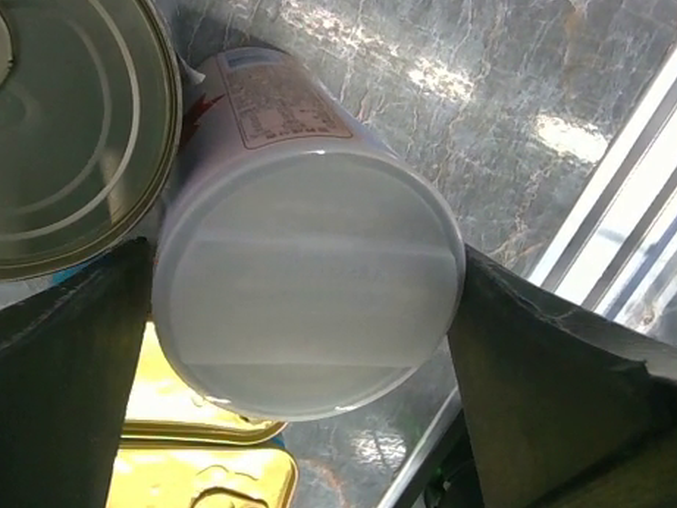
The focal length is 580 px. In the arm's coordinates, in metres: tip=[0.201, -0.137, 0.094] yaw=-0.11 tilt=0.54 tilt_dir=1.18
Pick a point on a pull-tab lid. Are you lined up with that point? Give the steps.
Pull-tab lid: at (3, 72)
Where the gripper would land: (292, 260)
Error right in the picture ~ -0.056 m
Error up in the picture ~ 0.053 m
Picture right, in the arm's axes = (cos(yaw), sin(yaw)) = (cos(-0.11), sin(-0.11)) = (0.994, -0.110)
Picture up, in the arm's axes = (-sin(yaw), cos(yaw)) = (0.110, 0.994)
Move = error right * picture right + error up * picture up = -0.056 * (0.994, -0.110) + 0.053 * (0.110, 0.994) = (-0.050, 0.059) m
Goal = tip + move = (0.201, -0.137) + (-0.050, 0.059) = (0.151, -0.078) m
Distance to move = sqrt((-0.050)**2 + 0.059**2) = 0.077 m
Lined up (within 0.02 m)? 0.077 >= 0.02, so no
